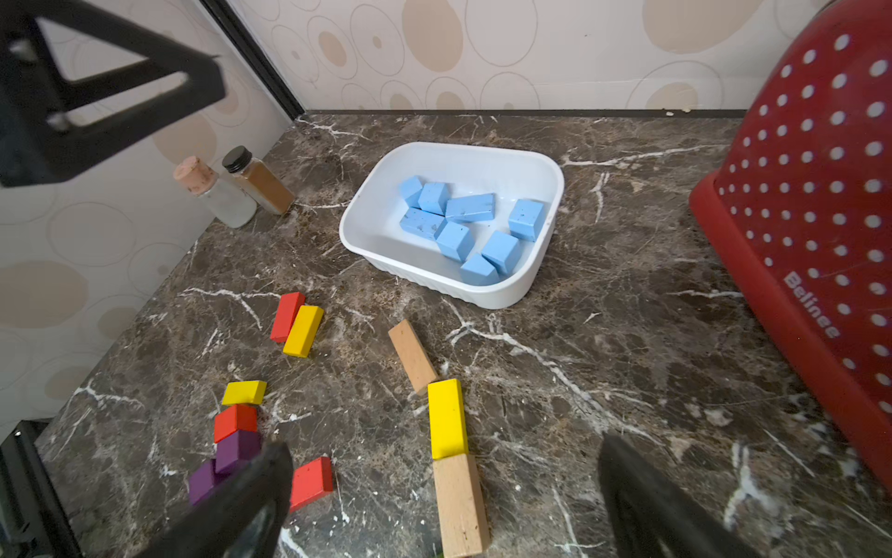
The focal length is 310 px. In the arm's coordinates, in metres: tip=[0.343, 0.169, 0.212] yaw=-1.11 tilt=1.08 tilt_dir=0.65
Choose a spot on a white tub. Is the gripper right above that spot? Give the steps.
White tub: pixel (509, 173)
Spot straight below the gripper: (523, 483)
Error right in the image ≈ 0.025 m (measured in the arm's xy plane; from this camera angle, the point appears left of the landing spot)
Error up in the image ≈ 0.287 m
Image right, in the arm's axes = (cos(yaw), sin(yaw)) = (cos(-1.11), sin(-1.11)) = (0.445, -0.896)
Image up, in the arm's axes = (-sin(yaw), cos(yaw)) = (0.896, 0.445)
Move = error right × image right + error up × image up = 0.025 × (0.445, -0.896) + 0.287 × (0.896, 0.445) = (0.268, 0.105) m
New position = tip + move = (0.343, 0.169) + (0.268, 0.105) = (0.611, 0.274) m
Length of the move = √(0.268² + 0.105²) = 0.288 m
Lined up (within 0.02 m)? 0.288 ≥ 0.02, so no
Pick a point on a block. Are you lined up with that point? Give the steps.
Block: pixel (302, 335)
Spot straight below the gripper: (523, 483)
Error right in the image ≈ -0.248 m
Error up in the image ≈ 0.142 m
Image right, in the arm's axes = (cos(yaw), sin(yaw)) = (cos(-1.11), sin(-1.11)) = (0.445, -0.896)
Image up, in the arm's axes = (-sin(yaw), cos(yaw)) = (0.896, 0.445)
Move = error right × image right + error up × image up = -0.248 × (0.445, -0.896) + 0.142 × (0.896, 0.445) = (0.017, 0.285) m
New position = tip + move = (0.343, 0.169) + (0.017, 0.285) = (0.360, 0.454) m
Length of the move = √(0.017² + 0.285²) = 0.286 m
Lined up (within 0.02 m)? 0.286 ≥ 0.02, so no
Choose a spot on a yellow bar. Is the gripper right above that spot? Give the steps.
Yellow bar: pixel (444, 392)
Spot straight below the gripper: (523, 483)
Error right in the image ≈ -0.063 m
Error up in the image ≈ 0.067 m
Image right, in the arm's axes = (cos(yaw), sin(yaw)) = (cos(-1.11), sin(-1.11)) = (0.445, -0.896)
Image up, in the arm's axes = (-sin(yaw), cos(yaw)) = (0.896, 0.445)
Move = error right × image right + error up × image up = -0.063 × (0.445, -0.896) + 0.067 × (0.896, 0.445) = (0.032, 0.086) m
New position = tip + move = (0.343, 0.169) + (0.032, 0.086) = (0.375, 0.255) m
Length of the move = √(0.032² + 0.086²) = 0.092 m
Lined up (within 0.02 m)? 0.092 ≥ 0.02, so no
